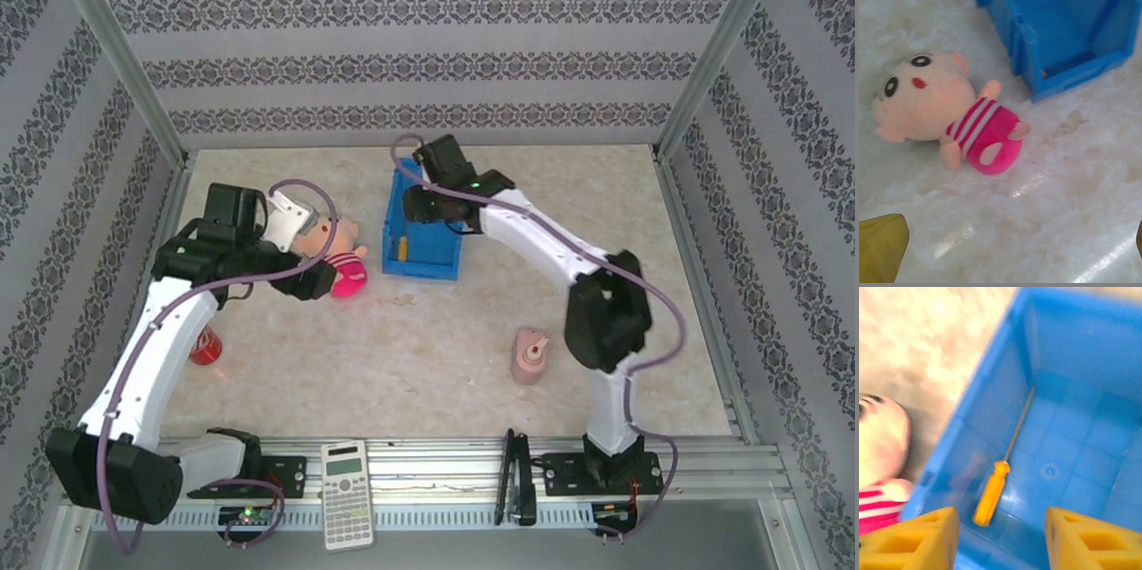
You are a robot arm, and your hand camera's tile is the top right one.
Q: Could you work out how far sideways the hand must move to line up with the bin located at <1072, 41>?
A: 3.2 inches to the right
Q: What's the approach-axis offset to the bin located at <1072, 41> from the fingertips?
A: 13.5 inches
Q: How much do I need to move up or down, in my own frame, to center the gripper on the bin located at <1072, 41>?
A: 2.2 inches up
